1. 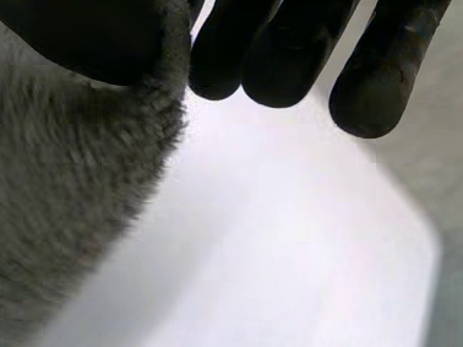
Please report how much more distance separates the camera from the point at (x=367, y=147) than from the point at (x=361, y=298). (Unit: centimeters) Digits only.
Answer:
18.3
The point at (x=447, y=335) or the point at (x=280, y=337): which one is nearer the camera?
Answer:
point at (x=280, y=337)
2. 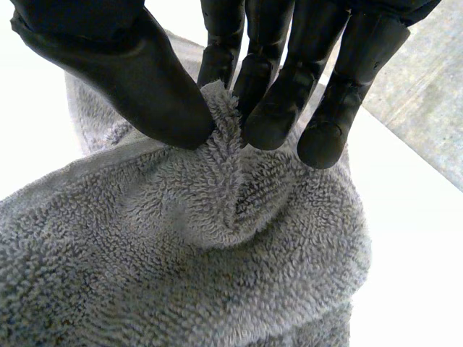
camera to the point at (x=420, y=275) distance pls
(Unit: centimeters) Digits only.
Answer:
35.2
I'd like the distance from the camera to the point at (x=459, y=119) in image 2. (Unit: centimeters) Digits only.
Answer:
55.9
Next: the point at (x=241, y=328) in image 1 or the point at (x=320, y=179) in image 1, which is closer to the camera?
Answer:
point at (x=241, y=328) in image 1
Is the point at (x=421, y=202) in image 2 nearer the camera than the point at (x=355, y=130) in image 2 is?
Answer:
yes
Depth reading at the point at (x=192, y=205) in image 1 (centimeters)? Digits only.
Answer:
47.0
